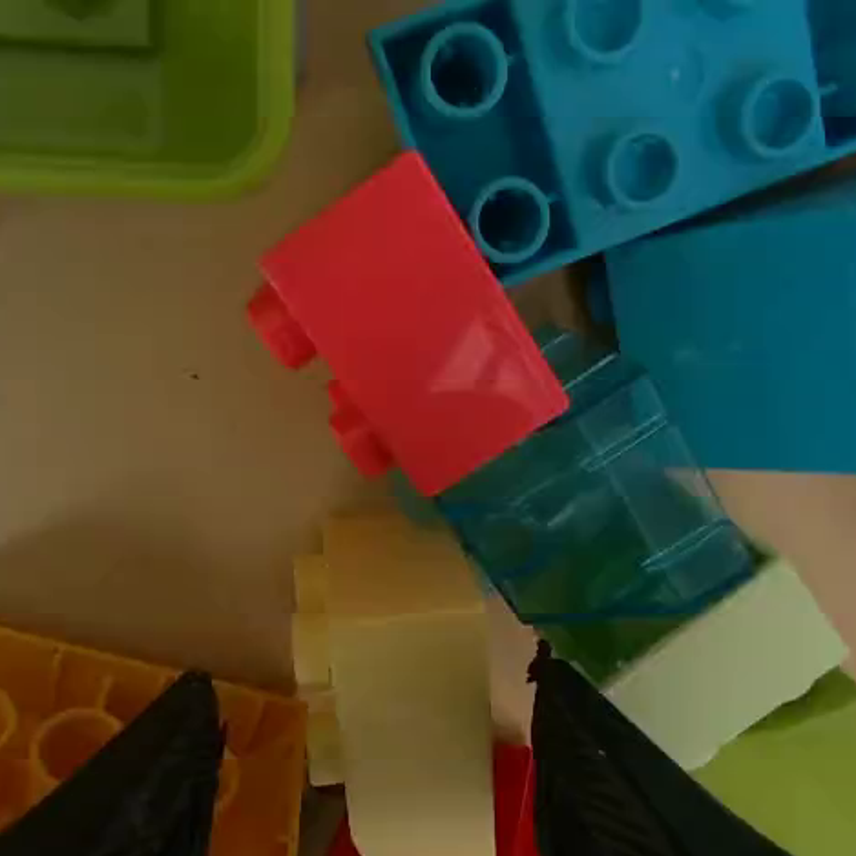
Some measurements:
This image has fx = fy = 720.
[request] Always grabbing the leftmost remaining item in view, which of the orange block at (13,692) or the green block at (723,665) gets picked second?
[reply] The green block.
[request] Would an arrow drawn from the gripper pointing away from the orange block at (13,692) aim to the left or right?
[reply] Right.
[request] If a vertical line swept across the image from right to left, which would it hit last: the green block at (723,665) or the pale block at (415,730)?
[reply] The pale block.
